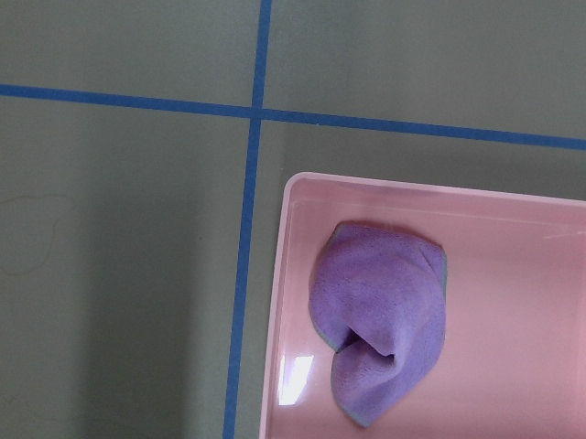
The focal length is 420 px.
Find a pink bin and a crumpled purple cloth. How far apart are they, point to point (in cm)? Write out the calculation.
Pink bin: pixel (293, 275), depth ≈ 38.1 cm
Crumpled purple cloth: pixel (380, 312), depth ≈ 30.2 cm
Difference across the image ≈ 6.4 cm
Depth difference = 38.1 − 30.2 = 7.9 cm
Total distance = √(difference across the image² + depth difference²) = √(6.4² + 7.9²) = 10.2 cm
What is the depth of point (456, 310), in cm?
39.0
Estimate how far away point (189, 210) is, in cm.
38.1
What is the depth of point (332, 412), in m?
0.381
